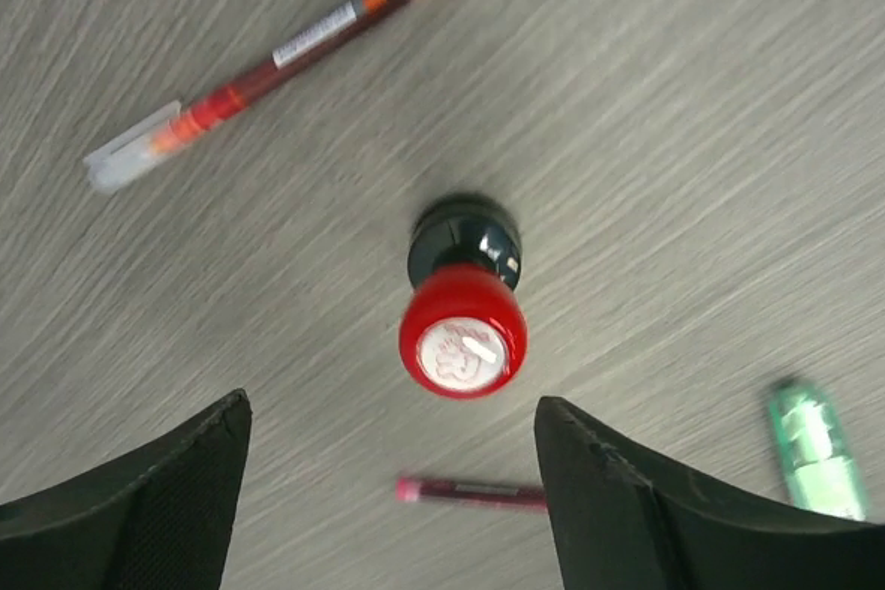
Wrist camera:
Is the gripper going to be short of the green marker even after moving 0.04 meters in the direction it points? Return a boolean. false
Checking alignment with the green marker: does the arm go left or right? right
